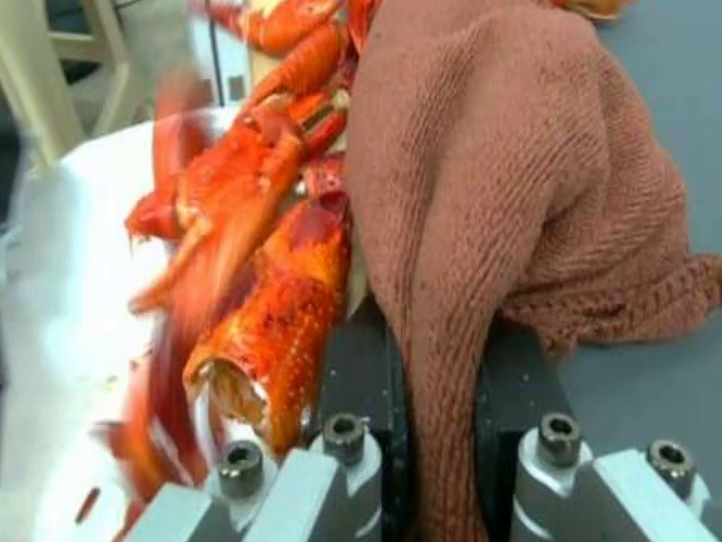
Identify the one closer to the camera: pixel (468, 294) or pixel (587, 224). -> pixel (468, 294)
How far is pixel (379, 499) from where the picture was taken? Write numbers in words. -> nine centimetres
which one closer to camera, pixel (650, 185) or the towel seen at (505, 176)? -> the towel seen at (505, 176)
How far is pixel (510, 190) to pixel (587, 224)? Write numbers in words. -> three centimetres
